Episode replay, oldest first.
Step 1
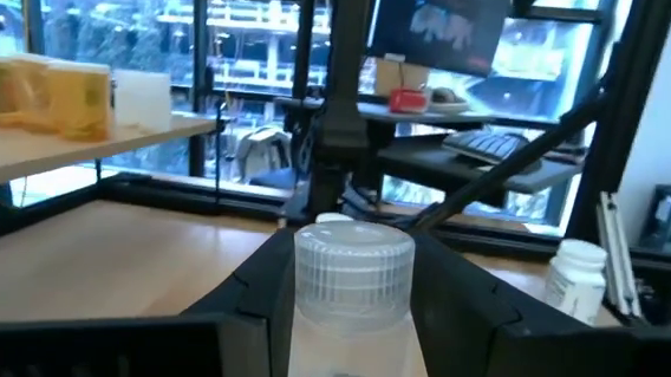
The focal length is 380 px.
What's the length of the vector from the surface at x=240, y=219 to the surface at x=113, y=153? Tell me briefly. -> Best guess: 26.1 cm.
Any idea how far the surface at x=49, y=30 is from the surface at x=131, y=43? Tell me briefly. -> 73.7 cm
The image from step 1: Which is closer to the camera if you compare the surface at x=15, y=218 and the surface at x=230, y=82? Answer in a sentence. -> The nearer one is the surface at x=15, y=218.
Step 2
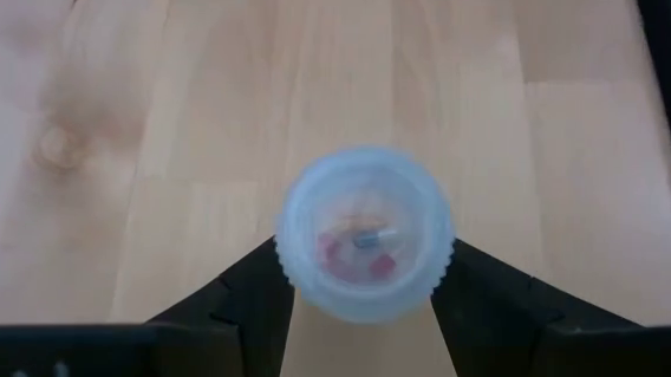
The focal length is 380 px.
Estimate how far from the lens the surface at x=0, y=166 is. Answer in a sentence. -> I'd estimate 14.2 cm.
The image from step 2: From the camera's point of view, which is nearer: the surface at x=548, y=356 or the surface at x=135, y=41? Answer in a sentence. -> That would be the surface at x=548, y=356.
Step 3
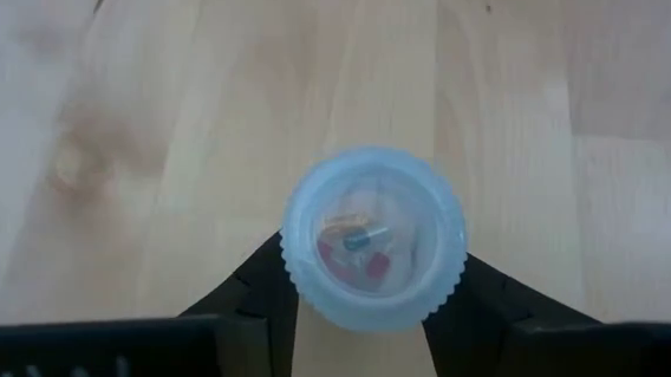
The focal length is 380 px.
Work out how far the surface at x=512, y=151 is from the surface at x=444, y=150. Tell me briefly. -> 2.3 cm or so.
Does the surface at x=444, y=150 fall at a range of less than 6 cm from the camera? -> No.
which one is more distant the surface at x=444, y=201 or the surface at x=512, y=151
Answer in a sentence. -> The surface at x=512, y=151 is the farther one.
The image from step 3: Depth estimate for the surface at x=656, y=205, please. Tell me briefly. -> 13.0 cm.
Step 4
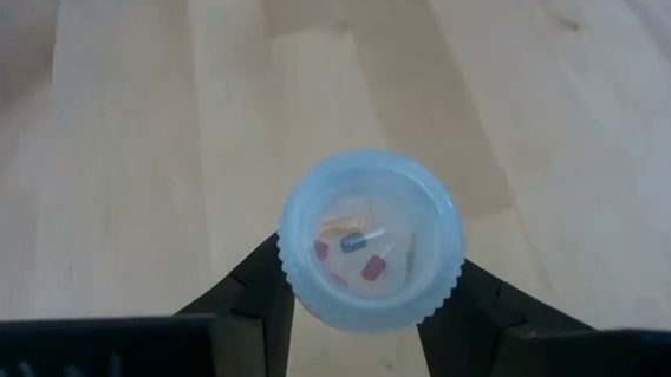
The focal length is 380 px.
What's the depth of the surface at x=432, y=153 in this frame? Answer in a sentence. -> It's 18.5 cm away.
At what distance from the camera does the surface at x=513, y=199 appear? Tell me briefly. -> 17.2 cm, roughly.
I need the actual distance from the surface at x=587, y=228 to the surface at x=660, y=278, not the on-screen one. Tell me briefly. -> Roughly 3.0 cm in a straight line.
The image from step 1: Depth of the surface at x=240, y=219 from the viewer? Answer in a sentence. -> It's 58.3 cm away.
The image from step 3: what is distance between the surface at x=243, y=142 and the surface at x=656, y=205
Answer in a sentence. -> They're about 14.2 cm apart.
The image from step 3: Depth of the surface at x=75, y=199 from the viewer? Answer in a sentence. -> The surface at x=75, y=199 sits about 13.2 cm away.
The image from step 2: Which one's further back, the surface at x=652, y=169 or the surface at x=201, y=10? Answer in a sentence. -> The surface at x=201, y=10 is further.
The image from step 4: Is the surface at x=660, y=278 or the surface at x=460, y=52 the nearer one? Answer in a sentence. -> The surface at x=660, y=278 is in front.
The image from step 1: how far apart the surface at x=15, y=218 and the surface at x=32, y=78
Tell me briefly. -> approx 24.1 cm
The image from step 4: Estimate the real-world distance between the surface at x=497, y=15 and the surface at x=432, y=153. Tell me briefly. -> roughly 9.2 cm
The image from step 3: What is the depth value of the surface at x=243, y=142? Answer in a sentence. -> It's 13.7 cm away.
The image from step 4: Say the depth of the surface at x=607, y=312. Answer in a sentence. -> Its depth is about 15.1 cm.
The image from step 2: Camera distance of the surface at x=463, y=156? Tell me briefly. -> Around 13.6 cm.
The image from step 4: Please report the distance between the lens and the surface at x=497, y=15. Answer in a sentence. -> I'd say 21.0 cm.
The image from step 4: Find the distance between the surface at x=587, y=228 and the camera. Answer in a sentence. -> It's roughly 16.4 cm from the lens.
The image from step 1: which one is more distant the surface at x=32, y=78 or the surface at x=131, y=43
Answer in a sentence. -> The surface at x=131, y=43 is the farther one.
